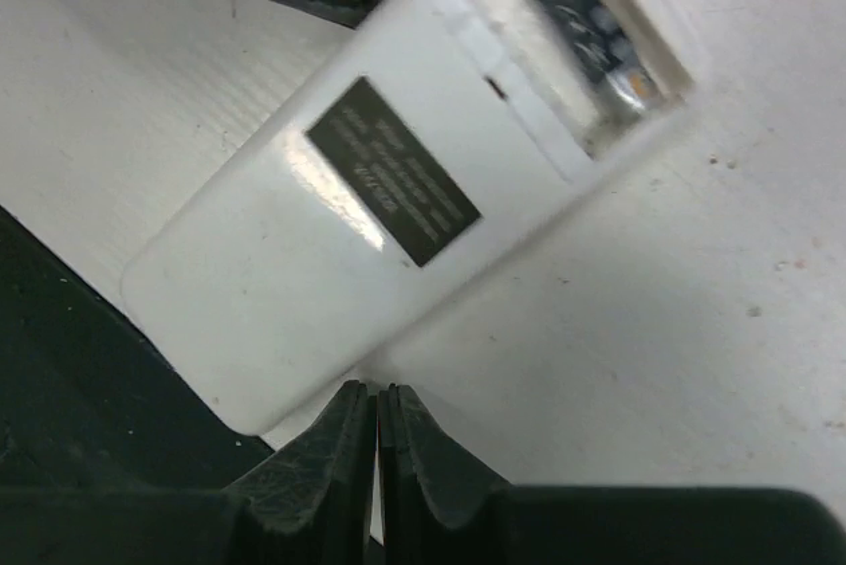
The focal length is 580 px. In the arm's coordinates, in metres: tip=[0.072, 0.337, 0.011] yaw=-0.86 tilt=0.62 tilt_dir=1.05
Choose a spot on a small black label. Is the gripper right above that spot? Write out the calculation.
Small black label: at (361, 137)
Where the gripper would land: (379, 386)
Error right in the picture ~ 0.000 m
Error up in the picture ~ 0.062 m
Picture right, in the arm's axes = (cos(yaw), sin(yaw)) = (cos(-0.86), sin(-0.86)) = (0.652, -0.758)
Picture up, in the arm's axes = (-sin(yaw), cos(yaw)) = (0.758, 0.652)
Move = error right * picture right + error up * picture up = 0.000 * (0.652, -0.758) + 0.062 * (0.758, 0.652) = (0.047, 0.040) m
New position = tip + move = (0.072, 0.337) + (0.047, 0.040) = (0.119, 0.377) m
Distance to move = sqrt(0.047**2 + 0.040**2) = 0.062 m
Lined up (within 0.02 m)? 0.062 >= 0.02, so no
